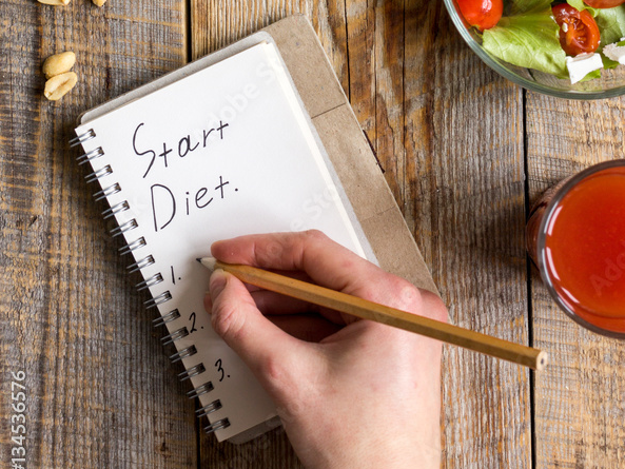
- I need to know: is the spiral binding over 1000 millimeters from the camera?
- Nope.
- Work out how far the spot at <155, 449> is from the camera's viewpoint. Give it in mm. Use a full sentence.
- The spot at <155, 449> is at a depth of 475 millimeters.
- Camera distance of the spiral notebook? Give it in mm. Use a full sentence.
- The distance between the lens and the spiral notebook is 473 millimeters.
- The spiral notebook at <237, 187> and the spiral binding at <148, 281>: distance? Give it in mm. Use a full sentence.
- The distance separating the spiral notebook at <237, 187> and the spiral binding at <148, 281> is roughly 56 millimeters.
